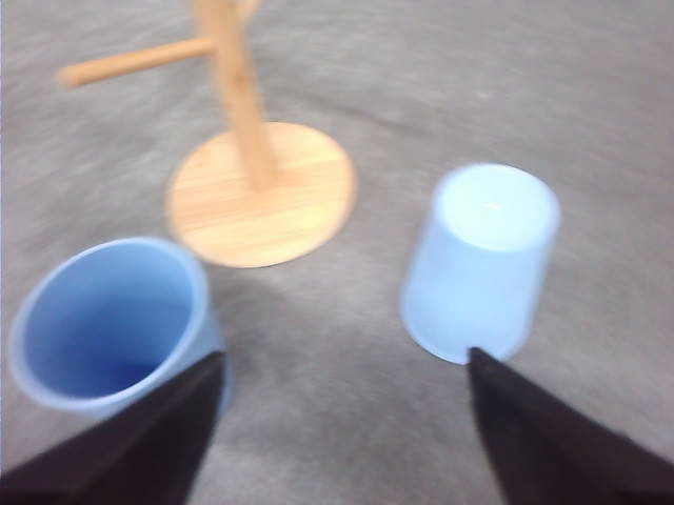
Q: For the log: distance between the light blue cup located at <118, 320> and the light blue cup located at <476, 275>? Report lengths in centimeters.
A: Roughly 19.6 centimeters in a straight line.
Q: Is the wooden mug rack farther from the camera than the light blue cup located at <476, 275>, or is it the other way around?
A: Looks like the wooden mug rack.
